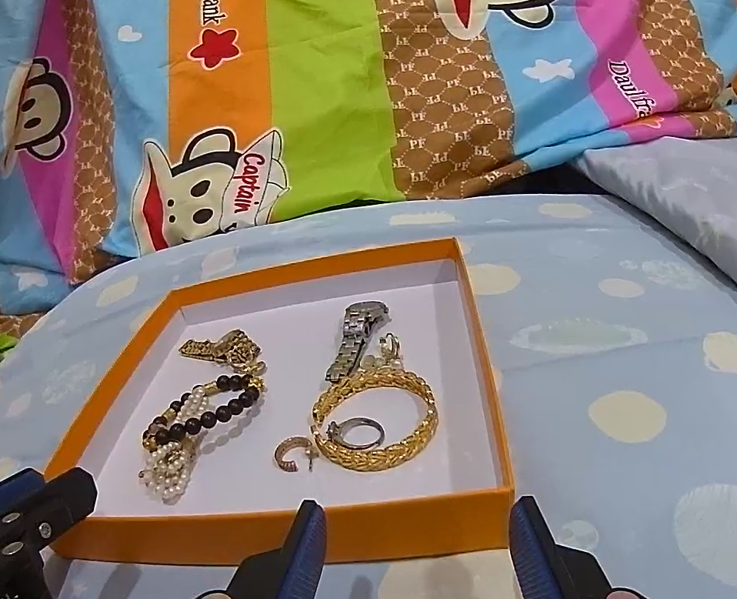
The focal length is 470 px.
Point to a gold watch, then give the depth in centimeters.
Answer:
(225, 348), 28.4 centimeters

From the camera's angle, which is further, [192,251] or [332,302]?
[192,251]

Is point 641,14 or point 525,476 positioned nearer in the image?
point 525,476

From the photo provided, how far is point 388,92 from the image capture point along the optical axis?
0.564 m

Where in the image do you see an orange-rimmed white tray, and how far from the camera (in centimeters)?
(383, 531), 13.8 centimeters

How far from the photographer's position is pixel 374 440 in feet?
0.654

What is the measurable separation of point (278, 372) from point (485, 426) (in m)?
0.122

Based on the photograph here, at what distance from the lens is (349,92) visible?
55.7 centimetres

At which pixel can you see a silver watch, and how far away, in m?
(358,336), 0.264 m

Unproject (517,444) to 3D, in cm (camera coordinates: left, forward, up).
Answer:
(-6.1, 18.1, -5.8)

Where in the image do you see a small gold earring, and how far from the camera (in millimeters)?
(290, 453), 201 millimeters

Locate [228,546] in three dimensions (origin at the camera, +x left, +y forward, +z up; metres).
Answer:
(0.051, 0.145, -0.083)

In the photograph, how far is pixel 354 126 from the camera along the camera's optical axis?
1.820 feet

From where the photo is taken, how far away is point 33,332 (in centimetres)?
44.1

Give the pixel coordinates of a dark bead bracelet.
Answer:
[208,409]

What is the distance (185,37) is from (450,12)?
354 mm

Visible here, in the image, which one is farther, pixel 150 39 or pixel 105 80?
pixel 105 80

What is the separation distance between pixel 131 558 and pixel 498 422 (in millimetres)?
159

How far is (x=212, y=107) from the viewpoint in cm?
56.4

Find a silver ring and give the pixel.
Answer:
(359, 429)

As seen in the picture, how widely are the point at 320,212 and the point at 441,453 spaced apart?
1.290 ft

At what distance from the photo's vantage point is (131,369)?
0.885 feet

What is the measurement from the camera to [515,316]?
0.268 metres
